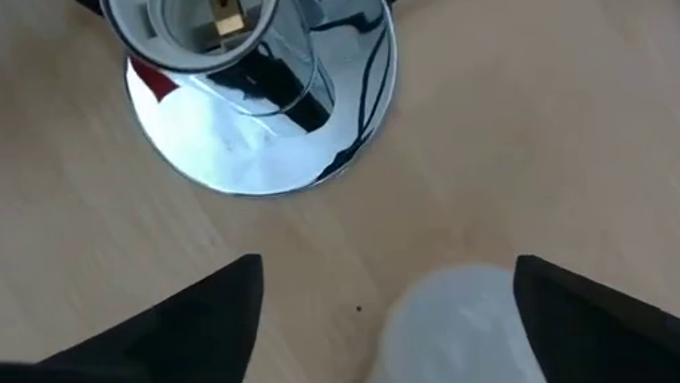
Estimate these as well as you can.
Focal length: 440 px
Camera distance of point <39, 44>?
1: 7.8 cm
2: 16.9 cm

2

please estimate depth for point <178, 86>
1: 16.7 cm
2: 26.1 cm

1

what depth is point <86, 38> at
1: 53.2 cm
2: 29.9 cm
3: 16.8 cm

3

